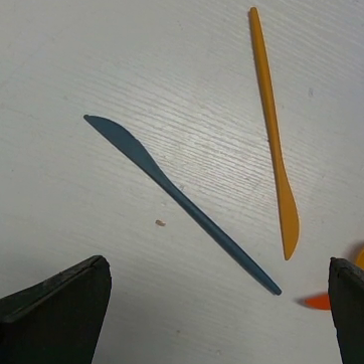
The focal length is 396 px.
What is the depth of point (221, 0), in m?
0.288
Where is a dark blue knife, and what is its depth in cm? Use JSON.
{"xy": [179, 202], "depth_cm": 28.4}
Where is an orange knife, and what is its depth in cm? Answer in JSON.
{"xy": [270, 137], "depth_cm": 29.8}
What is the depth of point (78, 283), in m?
0.120
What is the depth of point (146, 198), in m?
0.280
